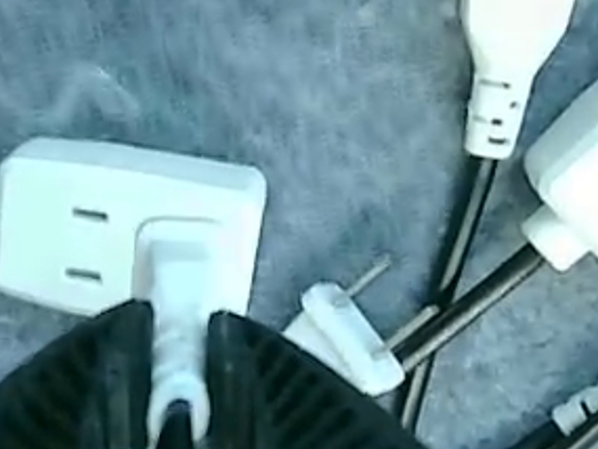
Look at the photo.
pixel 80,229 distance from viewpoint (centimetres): 17.2
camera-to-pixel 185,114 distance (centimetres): 18.4
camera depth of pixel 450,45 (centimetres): 18.2
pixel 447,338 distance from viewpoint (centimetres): 19.4
